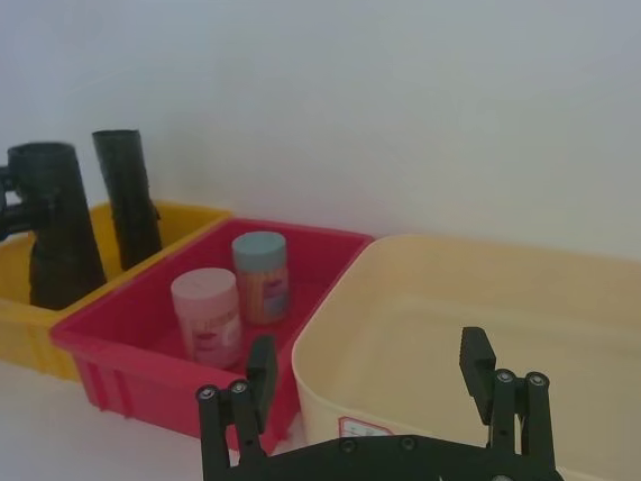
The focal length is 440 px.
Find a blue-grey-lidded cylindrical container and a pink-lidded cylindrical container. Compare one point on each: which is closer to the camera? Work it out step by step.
Blue-grey-lidded cylindrical container: at (259, 251), depth ≈ 39.5 cm
Pink-lidded cylindrical container: at (205, 296), depth ≈ 32.6 cm
Comparison: 32.6 < 39.5
Answer: pink-lidded cylindrical container
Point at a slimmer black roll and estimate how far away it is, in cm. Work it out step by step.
Position in the image: (120, 155)
Opposite edges: (110, 200), (148, 192)
Size in the image = sqrt((148 - 110)^2 + (200 - 192)^2) = 39 px
Physical size ≈ 3.9 cm
Depth = focal length * physical size / size in the image = 440 * 3.9 / 39 = 44.0 cm
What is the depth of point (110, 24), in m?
0.48
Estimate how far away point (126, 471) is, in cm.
28.8
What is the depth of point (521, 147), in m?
0.40
